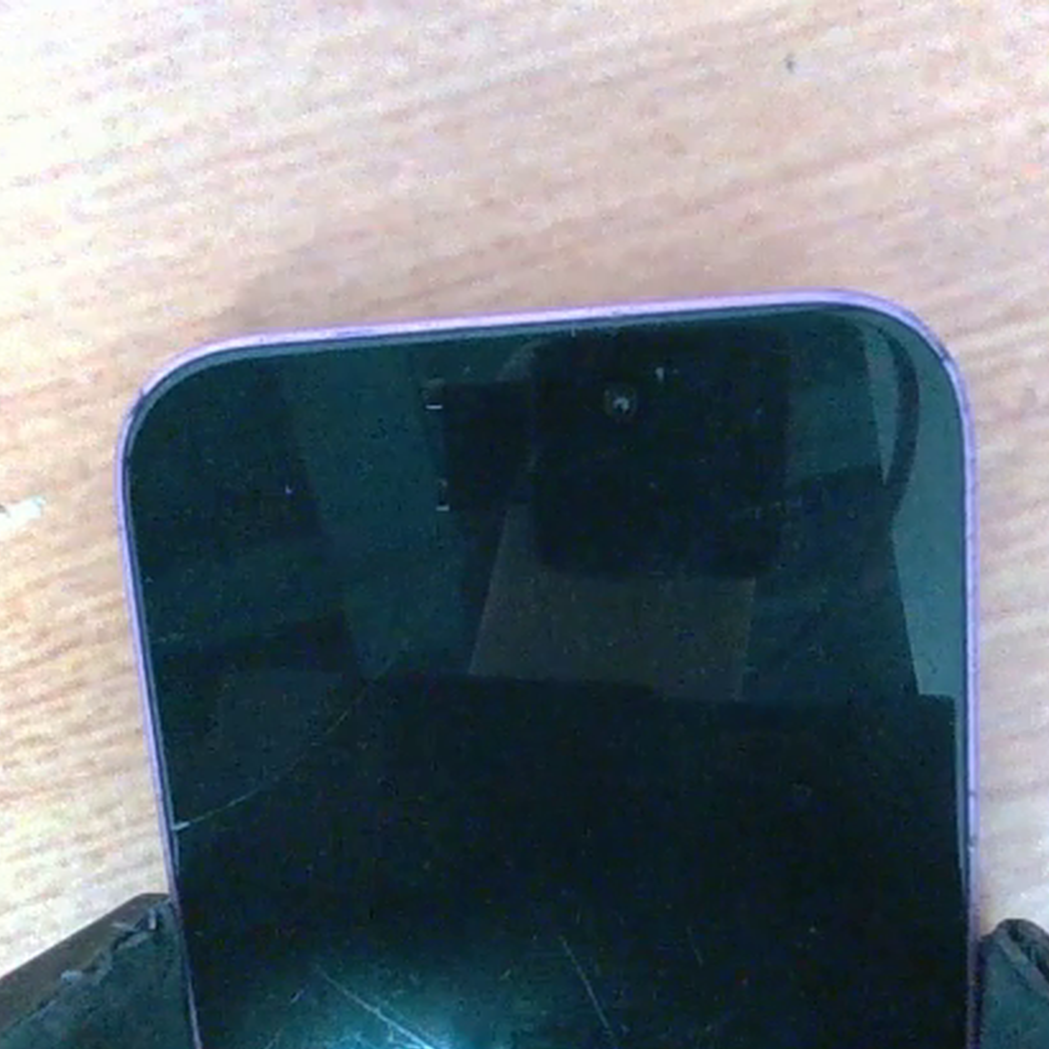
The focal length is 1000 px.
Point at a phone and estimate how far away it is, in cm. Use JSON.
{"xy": [552, 626], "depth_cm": 8.4}
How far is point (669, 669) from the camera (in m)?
0.084
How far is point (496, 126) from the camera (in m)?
0.088
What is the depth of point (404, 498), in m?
0.083
